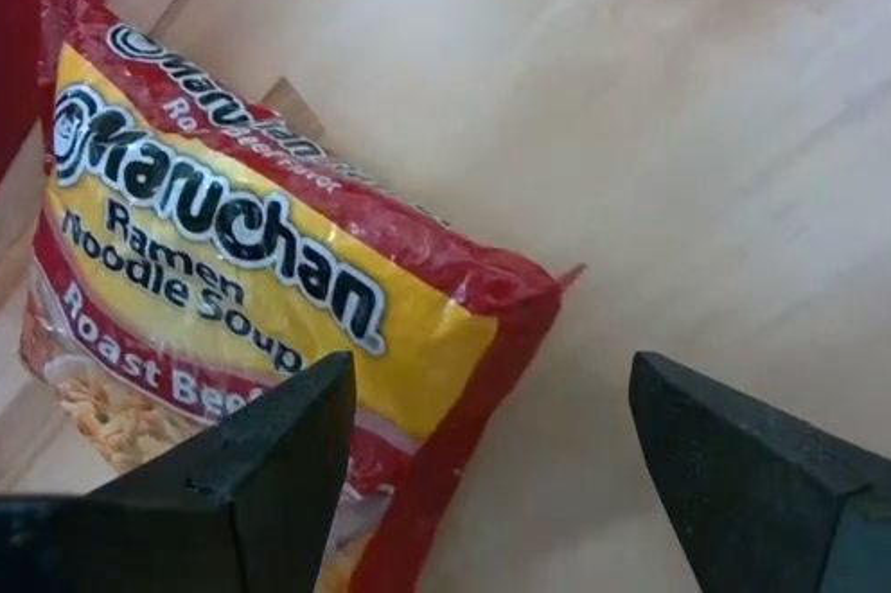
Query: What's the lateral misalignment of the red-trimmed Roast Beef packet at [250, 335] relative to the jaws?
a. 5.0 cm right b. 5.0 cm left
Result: b
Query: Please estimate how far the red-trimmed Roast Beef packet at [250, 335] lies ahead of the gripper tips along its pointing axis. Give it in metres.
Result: 0.012 m
